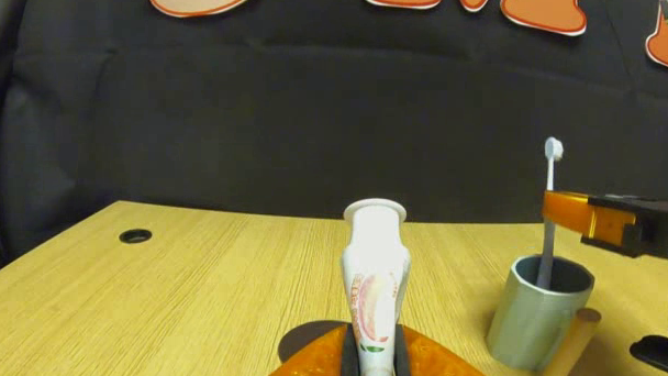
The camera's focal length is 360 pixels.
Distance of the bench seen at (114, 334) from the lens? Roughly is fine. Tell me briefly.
31 cm.
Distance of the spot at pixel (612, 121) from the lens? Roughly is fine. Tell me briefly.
51 cm.
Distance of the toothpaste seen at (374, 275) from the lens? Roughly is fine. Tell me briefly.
13 cm.
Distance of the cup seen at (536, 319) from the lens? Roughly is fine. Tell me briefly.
25 cm.
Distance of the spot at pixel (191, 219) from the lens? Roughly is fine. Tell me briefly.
64 cm.
